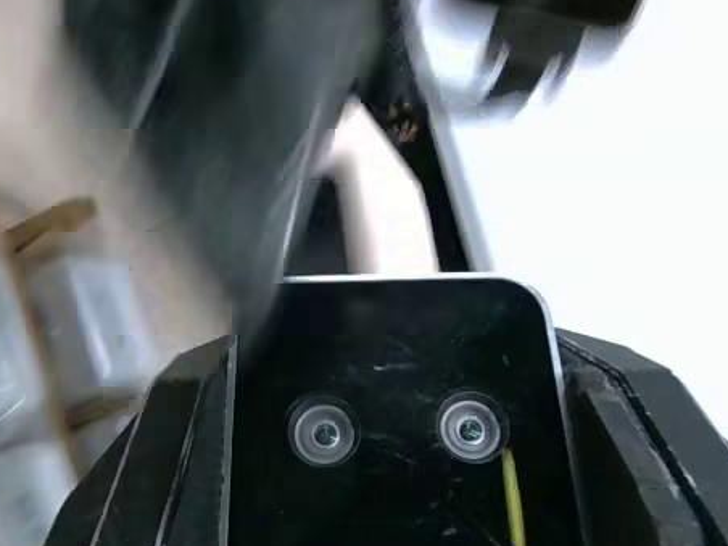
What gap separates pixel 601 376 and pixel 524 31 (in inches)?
3.39

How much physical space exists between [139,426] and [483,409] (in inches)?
1.70

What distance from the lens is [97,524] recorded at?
0.059m

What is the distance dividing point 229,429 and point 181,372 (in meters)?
0.011

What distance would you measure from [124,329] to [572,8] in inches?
5.18

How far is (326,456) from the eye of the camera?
0.261 ft

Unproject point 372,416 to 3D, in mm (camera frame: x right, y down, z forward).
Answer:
(1, 19, 83)

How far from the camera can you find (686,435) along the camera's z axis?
0.068 metres

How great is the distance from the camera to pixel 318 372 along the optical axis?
84 millimetres

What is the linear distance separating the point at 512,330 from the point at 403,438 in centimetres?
2.1

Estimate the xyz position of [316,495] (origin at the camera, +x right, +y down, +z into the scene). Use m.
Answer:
(-0.006, 0.027, 0.077)

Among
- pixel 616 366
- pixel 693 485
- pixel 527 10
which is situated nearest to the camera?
pixel 693 485

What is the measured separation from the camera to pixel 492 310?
3.51 inches

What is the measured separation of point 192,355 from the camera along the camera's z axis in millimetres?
86

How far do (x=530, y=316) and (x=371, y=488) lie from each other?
3.2 centimetres

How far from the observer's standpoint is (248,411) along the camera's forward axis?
3.15 inches

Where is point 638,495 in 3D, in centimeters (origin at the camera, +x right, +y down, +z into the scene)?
(2.7, 2.2, 6.2)

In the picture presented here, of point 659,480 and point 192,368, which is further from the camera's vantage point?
point 192,368

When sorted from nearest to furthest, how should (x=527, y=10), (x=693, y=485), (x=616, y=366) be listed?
1. (x=693, y=485)
2. (x=616, y=366)
3. (x=527, y=10)

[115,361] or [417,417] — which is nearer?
[417,417]

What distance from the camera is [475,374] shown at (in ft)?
0.279

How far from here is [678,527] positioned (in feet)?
0.193

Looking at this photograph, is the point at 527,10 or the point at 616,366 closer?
the point at 616,366
